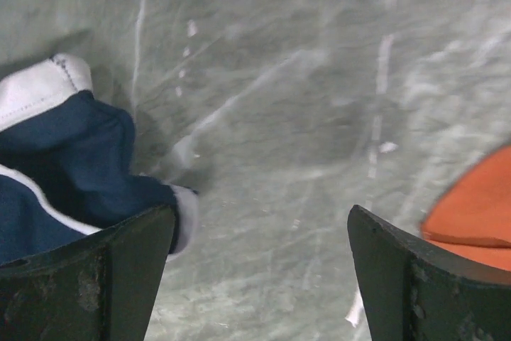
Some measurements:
- the navy cloth at (66, 147) side relative to gripper (left/right): left
- the orange cloth at (499, 220) side relative to gripper (left/right): right
- fingertips to the navy cloth at (66, 147) along approach axis: 2 cm
- the orange cloth at (499, 220) offset from the gripper tips along pointing direction: 3 cm
